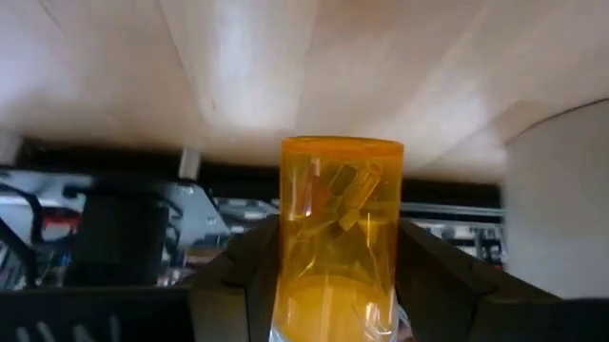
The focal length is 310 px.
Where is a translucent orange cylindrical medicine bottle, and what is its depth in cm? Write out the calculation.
Position in the image: (341, 171)
Opposite edges: (279, 238), (395, 242)
Size in the image = sqrt((395 - 279)**2 + (242 - 238)**2) = 116 px
Real size ~ 3.2 cm
Distance from the camera = focal length * real size / size in the image = 310 * 3.2 / 116 = 8.6 cm
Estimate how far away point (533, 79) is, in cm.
12.4
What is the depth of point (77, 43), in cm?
10.8
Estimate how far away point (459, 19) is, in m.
0.097
